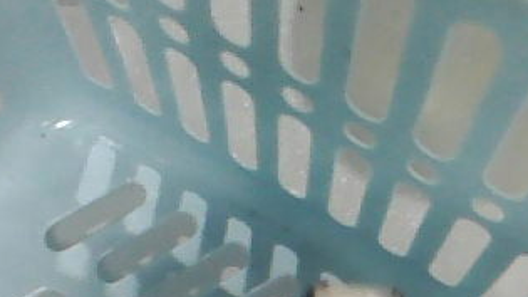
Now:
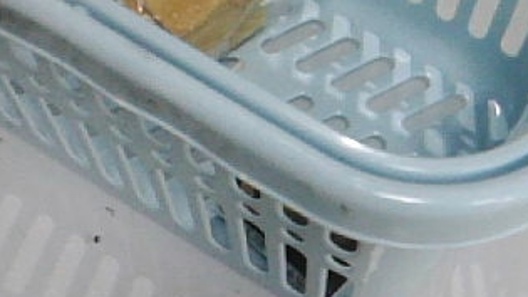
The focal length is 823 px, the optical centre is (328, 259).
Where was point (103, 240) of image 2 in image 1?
out of view
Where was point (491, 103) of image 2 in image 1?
out of view
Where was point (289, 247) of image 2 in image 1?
out of view
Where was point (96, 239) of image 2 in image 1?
out of view
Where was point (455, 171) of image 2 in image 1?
out of view
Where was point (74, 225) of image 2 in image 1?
out of view
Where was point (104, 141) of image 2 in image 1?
out of view
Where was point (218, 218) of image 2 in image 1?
out of view
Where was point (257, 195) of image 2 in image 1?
out of view
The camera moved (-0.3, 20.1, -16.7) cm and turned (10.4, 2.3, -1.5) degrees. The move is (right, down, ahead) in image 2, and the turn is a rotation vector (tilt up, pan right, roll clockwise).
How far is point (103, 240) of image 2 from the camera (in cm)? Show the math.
Match in image 1: out of view, so can't triangulate
Depth by eye ~ 38.9 cm
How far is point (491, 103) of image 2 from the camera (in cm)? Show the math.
Match in image 1: out of view, so can't triangulate
Depth by eye ~ 43.5 cm
